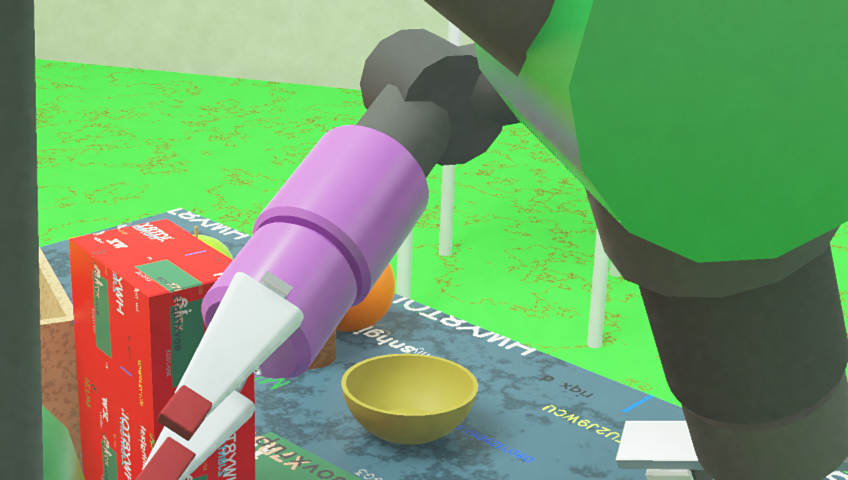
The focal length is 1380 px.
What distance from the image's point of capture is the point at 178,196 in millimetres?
3362

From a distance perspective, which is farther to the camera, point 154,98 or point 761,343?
point 154,98

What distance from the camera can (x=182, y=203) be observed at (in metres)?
3.316

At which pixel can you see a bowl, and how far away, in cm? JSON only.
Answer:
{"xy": [409, 394], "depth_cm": 96.6}

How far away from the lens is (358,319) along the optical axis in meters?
1.058

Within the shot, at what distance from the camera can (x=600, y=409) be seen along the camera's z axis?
3.208 ft

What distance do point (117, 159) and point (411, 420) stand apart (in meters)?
2.868

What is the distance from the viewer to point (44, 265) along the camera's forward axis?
878mm

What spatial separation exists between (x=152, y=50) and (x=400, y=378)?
146.35 inches

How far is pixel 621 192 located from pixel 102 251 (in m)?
0.463

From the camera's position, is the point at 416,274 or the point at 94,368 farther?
the point at 416,274

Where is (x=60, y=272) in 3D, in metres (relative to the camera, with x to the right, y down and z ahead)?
(-0.312, 0.028, 1.180)

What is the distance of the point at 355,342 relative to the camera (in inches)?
42.05

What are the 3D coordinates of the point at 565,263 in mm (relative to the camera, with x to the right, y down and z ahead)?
(312, 52, 3034)

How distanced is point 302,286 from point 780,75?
299 millimetres

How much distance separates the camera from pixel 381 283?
3.475 feet

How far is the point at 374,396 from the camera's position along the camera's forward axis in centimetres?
95.7

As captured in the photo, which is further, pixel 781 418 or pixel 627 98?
pixel 781 418
